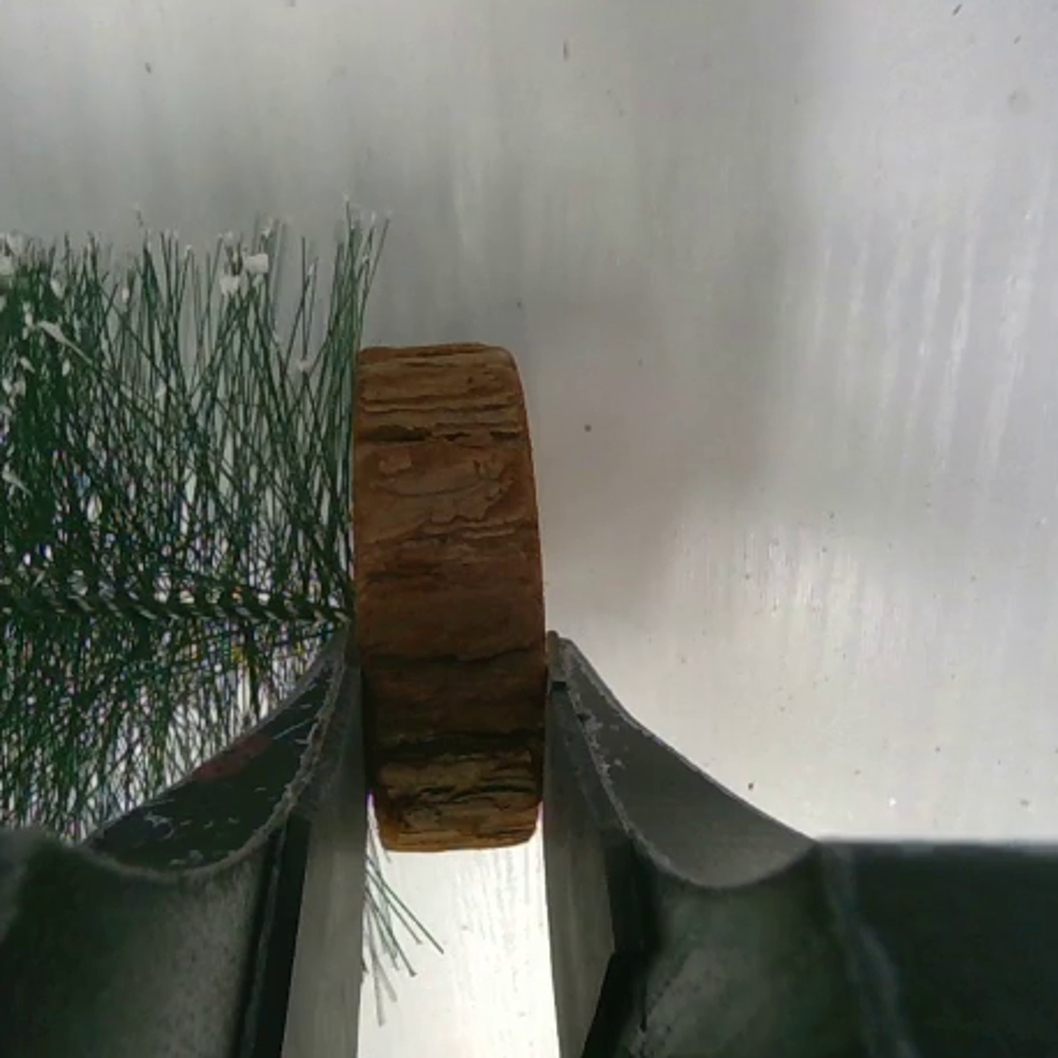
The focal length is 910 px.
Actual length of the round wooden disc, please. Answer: 7.7cm
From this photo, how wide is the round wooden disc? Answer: 2.5cm
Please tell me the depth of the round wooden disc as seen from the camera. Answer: 12.3cm
